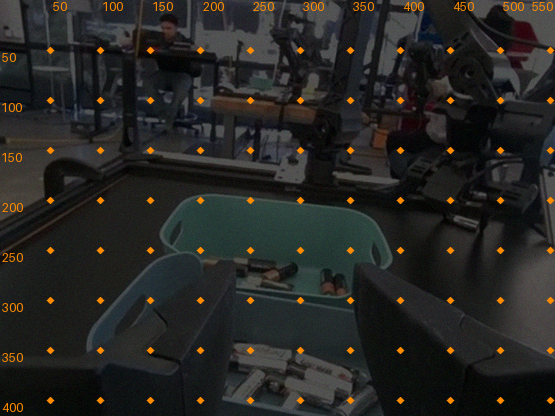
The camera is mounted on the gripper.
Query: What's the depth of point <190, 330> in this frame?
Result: That's 0.068 m.
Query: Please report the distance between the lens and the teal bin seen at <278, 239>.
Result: Somewhere near 0.516 m.
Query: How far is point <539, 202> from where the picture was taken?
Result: Roughly 0.794 m.
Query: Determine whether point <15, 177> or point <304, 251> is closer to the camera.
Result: Point <304, 251>, by the look of it.
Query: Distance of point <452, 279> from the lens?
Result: 0.551 m from the camera.
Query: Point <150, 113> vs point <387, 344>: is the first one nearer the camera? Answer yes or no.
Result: No.
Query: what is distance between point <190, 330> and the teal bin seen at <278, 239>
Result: I'd say 0.449 m.
